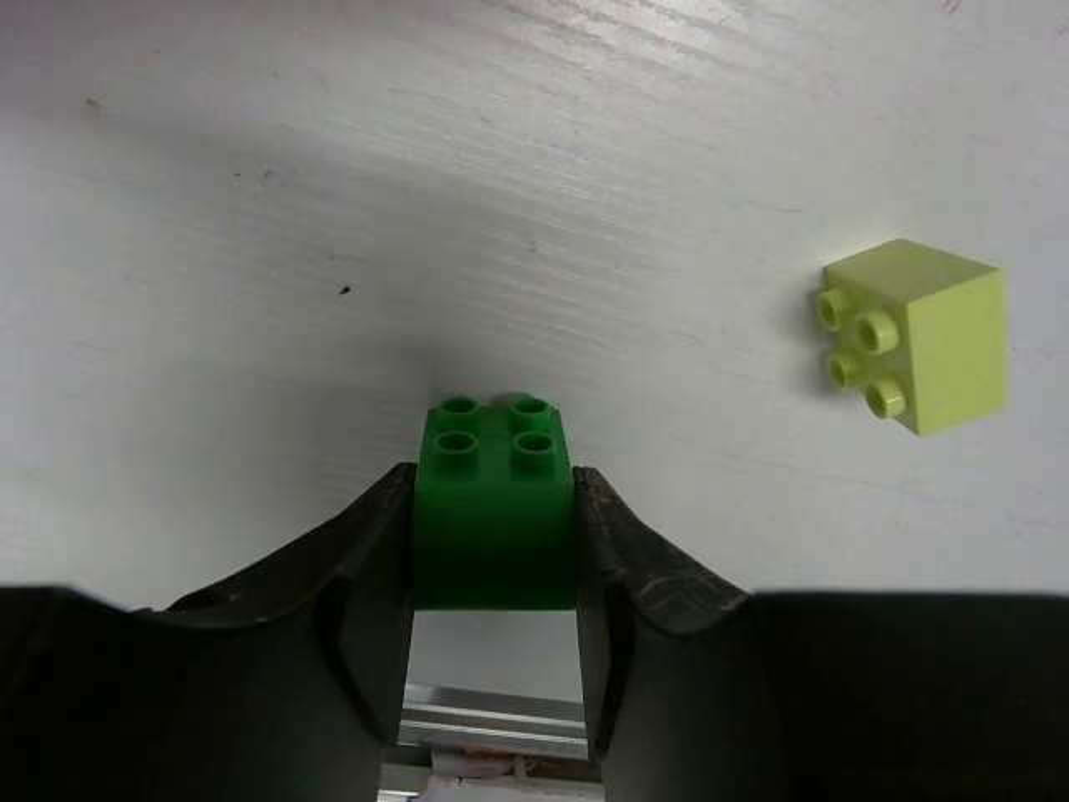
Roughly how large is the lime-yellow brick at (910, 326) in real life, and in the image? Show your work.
Real size ≈ 4.5 cm
Endpoints: (906, 239), (917, 436)
Apparent size = √((917 − 906)² + (436 − 239)²) = 197 px
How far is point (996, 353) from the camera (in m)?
0.131
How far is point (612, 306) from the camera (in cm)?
15.2
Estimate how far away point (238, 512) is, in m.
0.165
